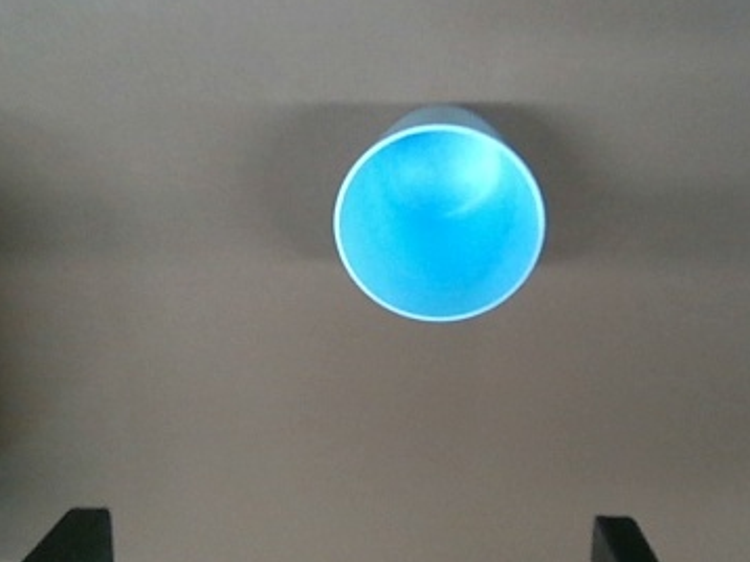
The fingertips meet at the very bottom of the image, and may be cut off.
How far must the fingertips go to be at the cup at (443,212)?
232 mm.
